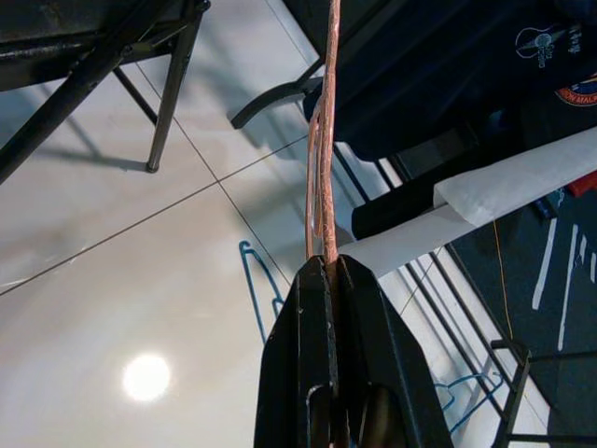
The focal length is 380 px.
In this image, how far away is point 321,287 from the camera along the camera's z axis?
83mm

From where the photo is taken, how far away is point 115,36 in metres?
0.35

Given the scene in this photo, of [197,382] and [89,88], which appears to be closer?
[89,88]

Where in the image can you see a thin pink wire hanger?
(322, 169)

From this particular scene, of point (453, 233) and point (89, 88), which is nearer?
point (89, 88)

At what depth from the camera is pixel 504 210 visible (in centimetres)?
62.2

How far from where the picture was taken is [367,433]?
63mm

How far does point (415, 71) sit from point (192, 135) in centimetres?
54.1

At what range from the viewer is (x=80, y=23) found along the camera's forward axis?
0.34 meters

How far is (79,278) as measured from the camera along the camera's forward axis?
687mm

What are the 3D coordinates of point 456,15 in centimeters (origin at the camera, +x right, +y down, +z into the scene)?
(25.0, -32.8, 59.7)

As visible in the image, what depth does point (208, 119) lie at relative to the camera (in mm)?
971

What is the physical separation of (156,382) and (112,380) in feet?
0.26

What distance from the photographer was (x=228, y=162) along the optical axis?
97.1cm

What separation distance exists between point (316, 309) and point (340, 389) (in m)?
0.02

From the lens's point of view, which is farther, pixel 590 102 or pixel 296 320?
pixel 590 102

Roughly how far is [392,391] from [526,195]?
0.65 meters

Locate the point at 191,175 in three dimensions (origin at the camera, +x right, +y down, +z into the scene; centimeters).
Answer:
(-26.0, -10.4, 88.9)
